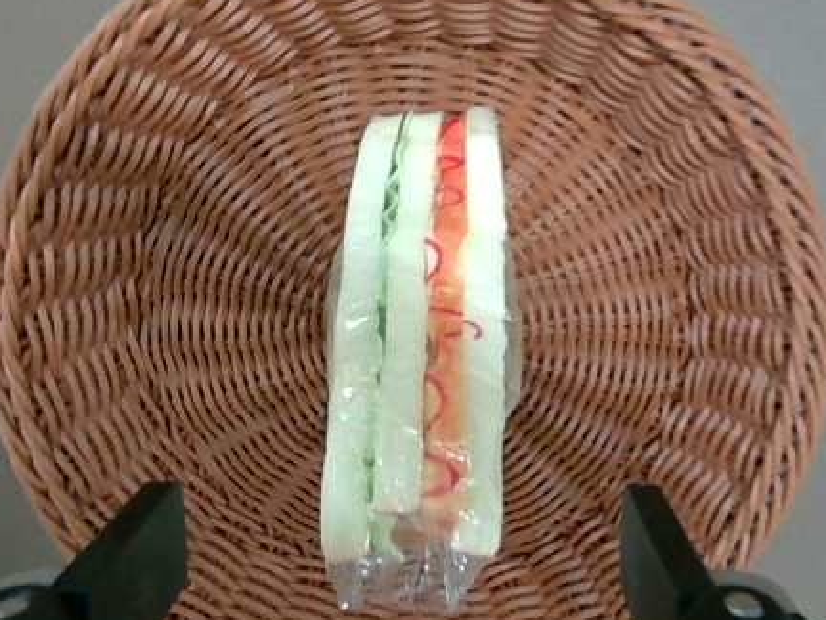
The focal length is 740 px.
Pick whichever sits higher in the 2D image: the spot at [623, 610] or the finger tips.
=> In the 2D image, the finger tips appear higher than the spot at [623, 610].
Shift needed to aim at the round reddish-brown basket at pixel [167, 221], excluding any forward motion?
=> You'd go 4.1in to the left and 1.8in up.
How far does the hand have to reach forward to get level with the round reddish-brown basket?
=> About 5.5in, forward only.
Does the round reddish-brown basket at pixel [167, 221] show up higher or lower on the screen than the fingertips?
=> The round reddish-brown basket at pixel [167, 221] is higher in the 2D image.
